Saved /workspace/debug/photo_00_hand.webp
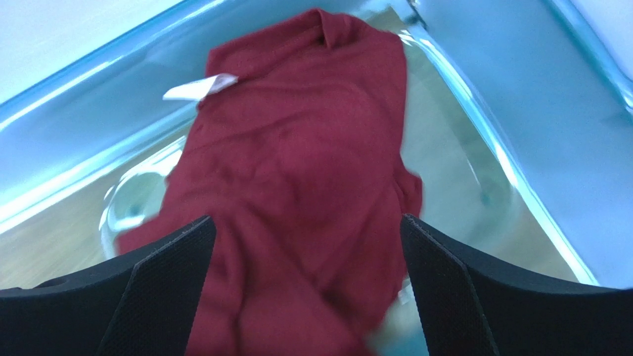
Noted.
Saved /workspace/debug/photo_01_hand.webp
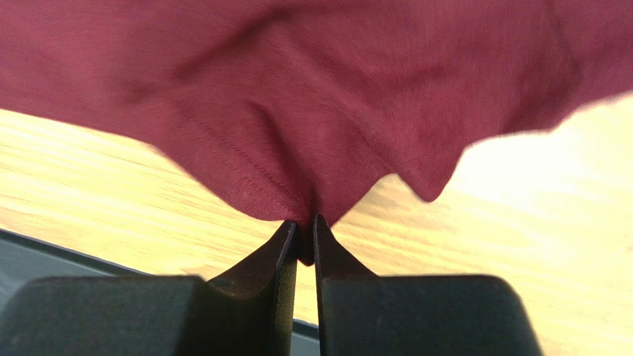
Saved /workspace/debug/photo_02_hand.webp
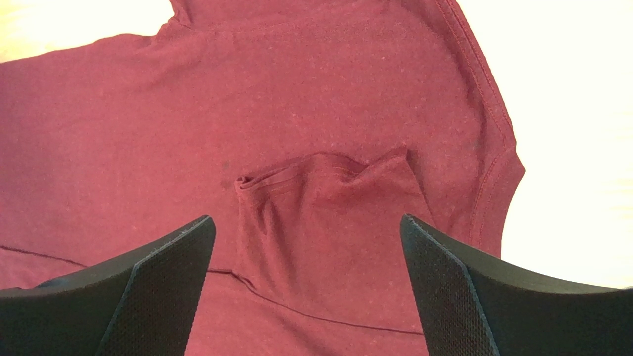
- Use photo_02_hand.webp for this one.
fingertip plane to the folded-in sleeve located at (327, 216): 81 millimeters
